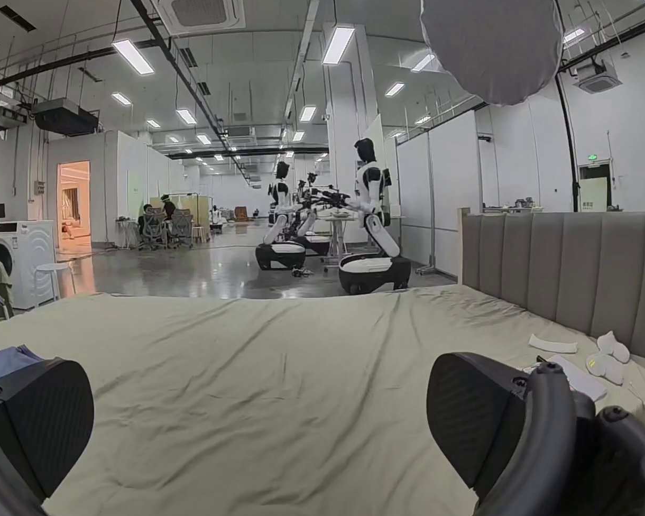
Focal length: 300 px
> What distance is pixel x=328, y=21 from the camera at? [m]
It's 5.623 m away.
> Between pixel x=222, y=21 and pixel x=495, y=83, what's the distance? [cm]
Estimated: 330.7 cm.
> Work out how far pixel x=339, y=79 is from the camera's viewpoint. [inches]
The camera is 242.6 in from pixel x=339, y=79.
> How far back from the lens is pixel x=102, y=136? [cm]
About 582.4 cm from the camera.
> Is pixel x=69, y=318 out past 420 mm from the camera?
Yes.
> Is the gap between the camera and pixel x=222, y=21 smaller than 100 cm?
No.
